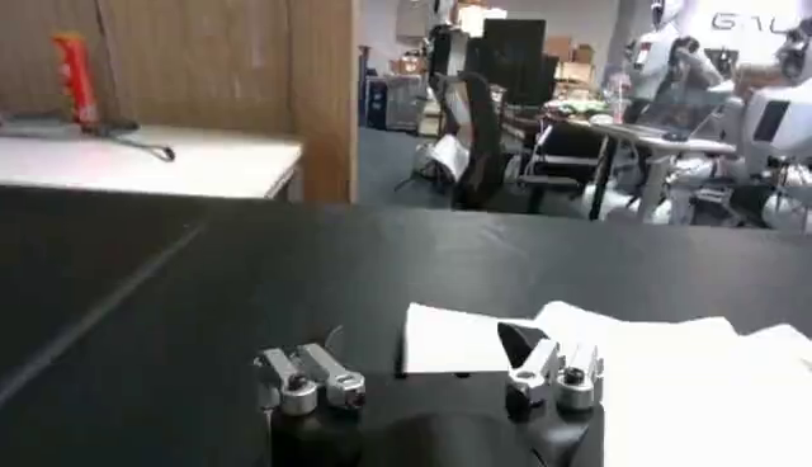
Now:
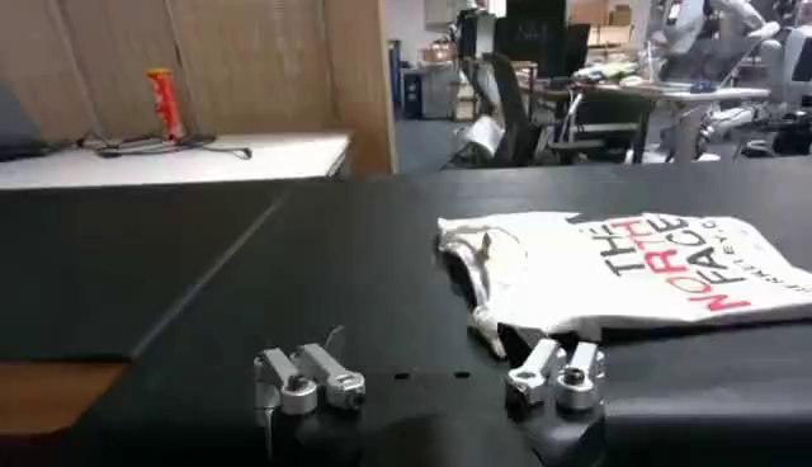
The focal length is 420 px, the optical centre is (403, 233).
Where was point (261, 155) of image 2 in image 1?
[189, 158]
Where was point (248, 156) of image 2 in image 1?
[170, 158]
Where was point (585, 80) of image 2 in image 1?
[556, 112]
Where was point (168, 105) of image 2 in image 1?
[77, 80]
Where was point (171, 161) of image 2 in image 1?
[70, 153]
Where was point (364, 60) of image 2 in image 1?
[330, 59]
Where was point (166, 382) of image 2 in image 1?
out of view
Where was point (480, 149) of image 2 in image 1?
[442, 169]
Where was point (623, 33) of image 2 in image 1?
[584, 71]
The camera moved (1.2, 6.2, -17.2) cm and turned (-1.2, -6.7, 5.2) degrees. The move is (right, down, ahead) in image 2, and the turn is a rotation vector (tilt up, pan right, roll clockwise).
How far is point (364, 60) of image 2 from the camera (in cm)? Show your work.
Match in image 1: (330, 59)
Lens distortion: small
Without the rotation = (330, 59) rotated by (1.2, 6.7, -5.2) degrees = (364, 56)
Parallax in y = 56 − 60 = -4 px, too small to triangulate
Depth by eye ≈ 121.8 cm
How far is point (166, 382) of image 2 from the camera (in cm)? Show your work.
Match in image 1: out of view, so can't triangulate
Depth by eye ≈ 30.8 cm
